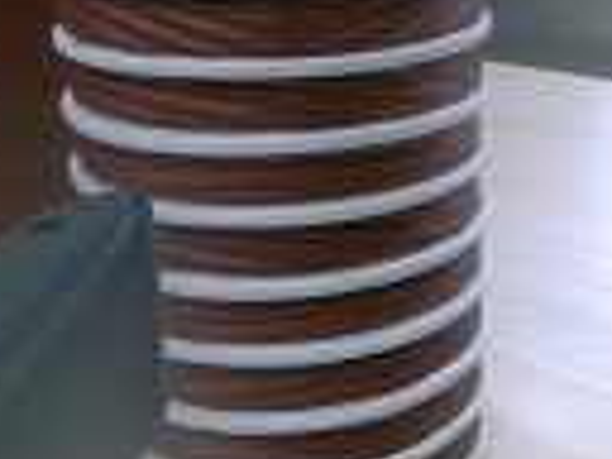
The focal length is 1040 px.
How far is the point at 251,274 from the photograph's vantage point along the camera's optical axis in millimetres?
194

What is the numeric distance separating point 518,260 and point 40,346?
0.931ft

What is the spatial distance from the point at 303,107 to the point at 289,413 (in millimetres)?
60

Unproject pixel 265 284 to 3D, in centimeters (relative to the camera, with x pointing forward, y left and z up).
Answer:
(19.3, 0.7, -1.0)

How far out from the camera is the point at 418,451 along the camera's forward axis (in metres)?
0.216

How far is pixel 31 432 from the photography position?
0.251ft

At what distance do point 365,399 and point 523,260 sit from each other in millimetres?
155

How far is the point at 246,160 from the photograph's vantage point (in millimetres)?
188

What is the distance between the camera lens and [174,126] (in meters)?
0.188

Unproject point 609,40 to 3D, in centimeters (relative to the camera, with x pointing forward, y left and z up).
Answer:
(166.9, -50.6, 31.5)

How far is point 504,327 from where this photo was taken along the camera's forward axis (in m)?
0.301

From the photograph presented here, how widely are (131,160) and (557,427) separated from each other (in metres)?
0.122

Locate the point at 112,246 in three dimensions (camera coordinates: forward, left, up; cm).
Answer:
(9.2, 1.6, -0.1)

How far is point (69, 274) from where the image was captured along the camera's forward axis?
0.086 m

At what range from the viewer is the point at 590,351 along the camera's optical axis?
283 mm

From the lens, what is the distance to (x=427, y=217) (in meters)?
0.201
